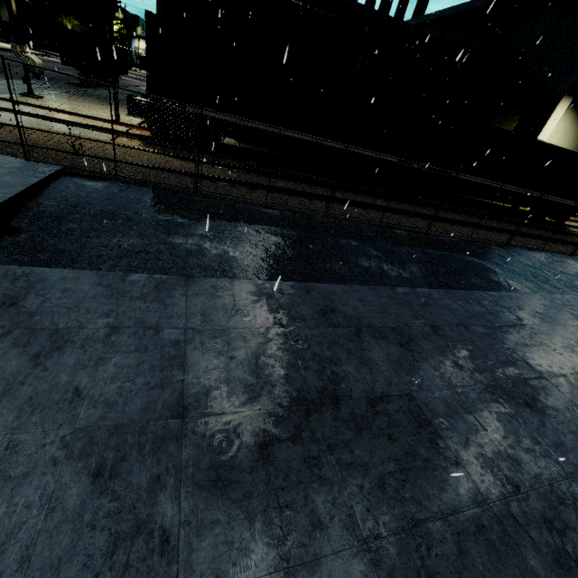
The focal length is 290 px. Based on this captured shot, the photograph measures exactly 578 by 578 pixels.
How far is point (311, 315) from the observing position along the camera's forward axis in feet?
15.1

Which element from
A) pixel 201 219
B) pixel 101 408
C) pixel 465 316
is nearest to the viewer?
pixel 101 408

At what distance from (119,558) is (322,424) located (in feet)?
6.24

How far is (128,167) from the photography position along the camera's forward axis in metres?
8.36

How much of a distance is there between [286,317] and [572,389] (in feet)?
15.4

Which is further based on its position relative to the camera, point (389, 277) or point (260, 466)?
point (389, 277)

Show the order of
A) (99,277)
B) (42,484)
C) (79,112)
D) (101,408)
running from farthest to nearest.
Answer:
(79,112) → (99,277) → (101,408) → (42,484)

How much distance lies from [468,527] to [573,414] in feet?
9.76

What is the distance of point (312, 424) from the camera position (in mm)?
3031

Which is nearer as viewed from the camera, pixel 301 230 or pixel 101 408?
pixel 101 408

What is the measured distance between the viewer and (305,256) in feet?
23.6

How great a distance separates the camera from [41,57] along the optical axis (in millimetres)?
40656

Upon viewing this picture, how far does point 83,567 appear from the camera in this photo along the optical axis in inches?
72.1

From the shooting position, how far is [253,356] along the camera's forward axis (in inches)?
143

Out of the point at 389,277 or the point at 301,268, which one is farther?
the point at 389,277

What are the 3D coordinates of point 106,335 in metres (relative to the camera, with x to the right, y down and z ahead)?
(-2.12, 0.54, 3.36)

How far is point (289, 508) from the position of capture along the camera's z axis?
2357 millimetres

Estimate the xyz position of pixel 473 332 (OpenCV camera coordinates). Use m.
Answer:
(3.42, 0.81, 5.36)

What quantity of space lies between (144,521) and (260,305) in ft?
9.45

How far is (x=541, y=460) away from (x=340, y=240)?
6111 mm

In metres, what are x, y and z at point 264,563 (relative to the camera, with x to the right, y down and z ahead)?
(-0.18, 1.94, 2.05)

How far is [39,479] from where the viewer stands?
2.14 meters

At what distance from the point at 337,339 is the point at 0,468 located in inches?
142
